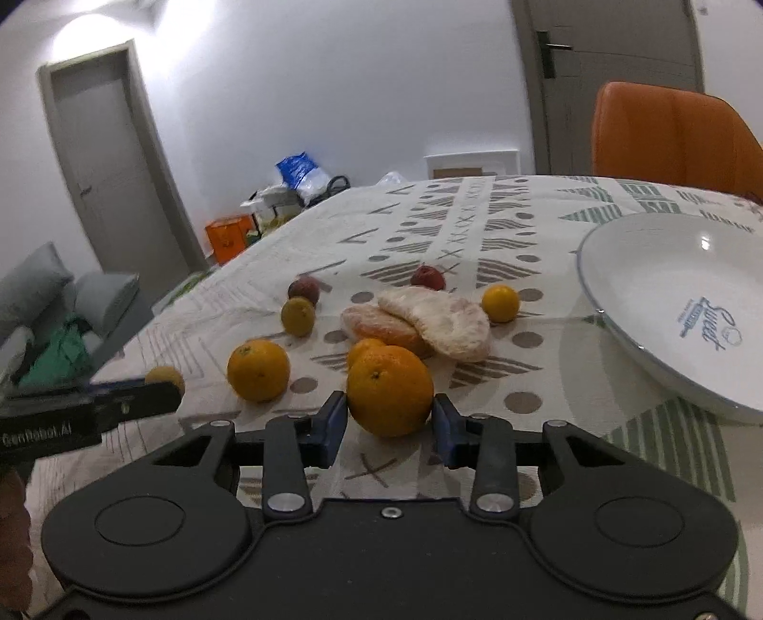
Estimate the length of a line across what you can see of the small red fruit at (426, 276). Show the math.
Physical size ≈ 2.3 cm
Edge pixels: (413, 273), (444, 281)
Size in the image = √((444 − 413)² + (281 − 273)²) = 32 px
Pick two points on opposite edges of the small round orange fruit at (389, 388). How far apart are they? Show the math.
Physical size ≈ 3.8 cm
Edge pixels: (385, 346), (395, 436)
Size in the image = √((395 − 385)² + (436 − 346)²) = 91 px
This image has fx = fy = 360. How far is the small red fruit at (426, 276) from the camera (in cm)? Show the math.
Depth = focal length × physical size ÷ size in the image = 360 × 2.3 ÷ 32 = 25.9 cm
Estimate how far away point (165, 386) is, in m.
0.163
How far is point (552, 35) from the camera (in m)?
1.088
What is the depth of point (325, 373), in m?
0.219
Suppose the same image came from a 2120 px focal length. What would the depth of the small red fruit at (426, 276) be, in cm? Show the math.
Depth = focal length × physical size ÷ size in the image = 2120 × 2.3 ÷ 32 = 152.4 cm
